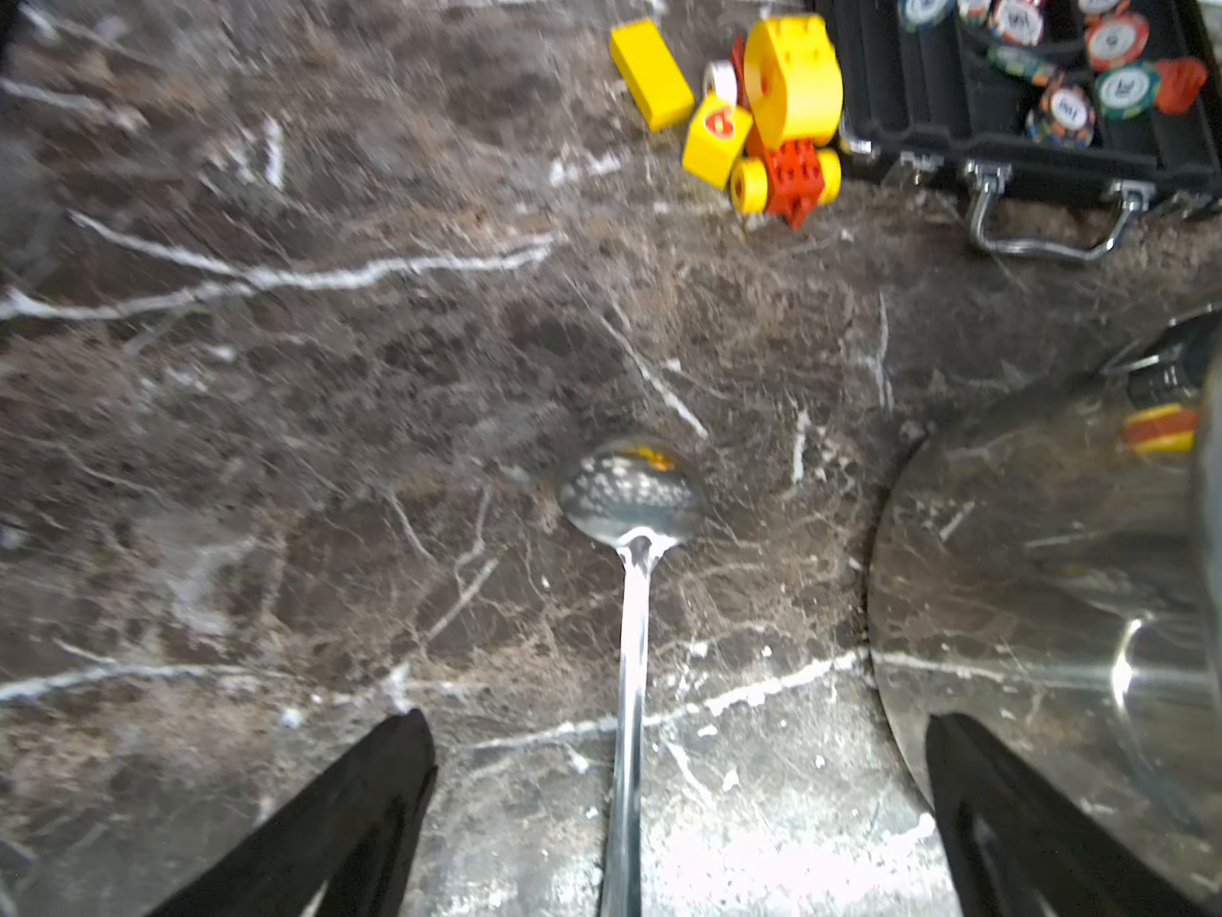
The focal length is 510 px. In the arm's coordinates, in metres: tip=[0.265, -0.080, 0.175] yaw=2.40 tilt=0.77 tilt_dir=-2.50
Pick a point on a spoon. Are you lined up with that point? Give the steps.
Spoon: at (630, 494)
Spot straight below the gripper: (623, 662)
Error right in the picture ≈ 0.000 m
Error up in the picture ≈ 0.067 m
Picture right, in the arm's axes = (cos(yaw), sin(yaw)) = (cos(2.40), sin(2.40)) = (-0.737, 0.675)
Picture up, in the arm's axes = (-sin(yaw), cos(yaw)) = (-0.675, -0.737)
Move = error right · picture right + error up · picture up = 0.000 · (-0.737, 0.675) + 0.067 · (-0.675, -0.737) = (-0.045, -0.049) m
Target = tip + move = (0.265, -0.080) + (-0.045, -0.049) = (0.220, -0.129) m
Distance to move = √((-0.045)² + (-0.049)²) = 0.067 m
Lined up (within 0.02 m)? 0.067 ≥ 0.02, so no
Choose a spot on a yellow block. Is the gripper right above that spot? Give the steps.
Yellow block: at (793, 74)
Spot straight below the gripper: (623, 662)
Error right in the picture ≈ 0.077 m
Error up in the picture ≈ 0.263 m
Picture right, in the arm's axes = (cos(yaw), sin(yaw)) = (cos(2.40), sin(2.40)) = (-0.737, 0.675)
Picture up, in the arm's axes = (-sin(yaw), cos(yaw)) = (-0.675, -0.737)
Move = error right · picture right + error up · picture up = 0.077 · (-0.737, 0.675) + 0.263 · (-0.675, -0.737) = (-0.234, -0.142) m
Target = tip + move = (0.265, -0.080) + (-0.234, -0.142) = (0.031, -0.222) m
Distance to move = √((-0.234)² + (-0.142)²) = 0.274 m
Lined up (within 0.02 m)? 0.274 ≥ 0.02, so no
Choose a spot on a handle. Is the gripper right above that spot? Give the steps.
Handle: at (987, 176)
Spot straight below the gripper: (623, 662)
Error right in the picture ≈ 0.214 m
Error up in the picture ≈ 0.254 m
Picture right, in the arm's axes = (cos(yaw), sin(yaw)) = (cos(2.40), sin(2.40)) = (-0.737, 0.675)
Picture up, in the arm's axes = (-sin(yaw), cos(yaw)) = (-0.675, -0.737)
Move = error right · picture right + error up · picture up = 0.214 · (-0.737, 0.675) + 0.254 · (-0.675, -0.737) = (-0.329, -0.043) m
Target = tip + move = (0.265, -0.080) + (-0.329, -0.043) = (-0.064, -0.123) m
Distance to move = √((-0.329)² + (-0.043)²) = 0.332 m
Lined up (within 0.02 m)? 0.332 ≥ 0.02, so no
